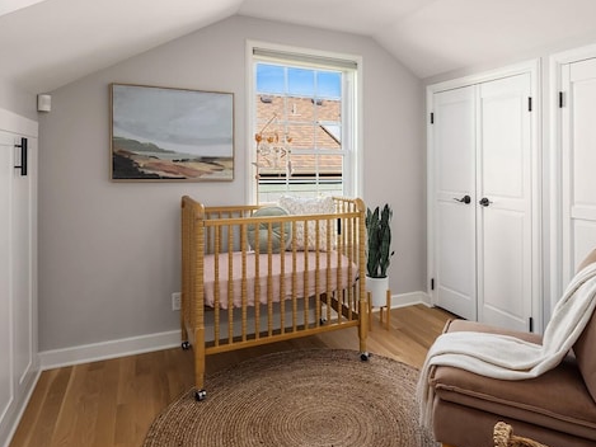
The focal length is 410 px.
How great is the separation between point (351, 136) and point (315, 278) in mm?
1505

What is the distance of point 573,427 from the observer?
1307 millimetres

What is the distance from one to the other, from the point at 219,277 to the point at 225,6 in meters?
1.68

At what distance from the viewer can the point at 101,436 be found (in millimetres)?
2023

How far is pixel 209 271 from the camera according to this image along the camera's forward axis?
2524mm

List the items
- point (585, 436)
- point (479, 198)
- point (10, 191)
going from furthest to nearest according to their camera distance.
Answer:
point (479, 198) > point (10, 191) > point (585, 436)

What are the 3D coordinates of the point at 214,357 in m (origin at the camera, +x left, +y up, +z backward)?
(0.55, -0.89, -2.84)

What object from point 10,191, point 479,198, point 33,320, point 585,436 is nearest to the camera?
point 585,436

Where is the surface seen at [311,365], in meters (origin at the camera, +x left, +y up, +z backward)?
(-0.09, -0.89, -2.65)

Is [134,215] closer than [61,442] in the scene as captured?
No

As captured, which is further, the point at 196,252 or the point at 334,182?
the point at 334,182

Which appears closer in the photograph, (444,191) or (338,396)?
(338,396)

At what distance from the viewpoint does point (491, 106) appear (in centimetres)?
306

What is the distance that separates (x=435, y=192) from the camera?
12.0 feet

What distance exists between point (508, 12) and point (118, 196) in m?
2.79

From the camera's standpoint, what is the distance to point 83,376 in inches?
103

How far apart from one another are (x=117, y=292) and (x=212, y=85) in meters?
1.57

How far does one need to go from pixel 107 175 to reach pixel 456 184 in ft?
8.78

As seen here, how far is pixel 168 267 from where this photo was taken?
2.96m

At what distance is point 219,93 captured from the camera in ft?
9.79

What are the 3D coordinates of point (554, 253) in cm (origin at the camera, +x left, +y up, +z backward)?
(-170, -20, -265)

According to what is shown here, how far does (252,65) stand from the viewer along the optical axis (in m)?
3.08

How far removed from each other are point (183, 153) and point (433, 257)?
234 centimetres
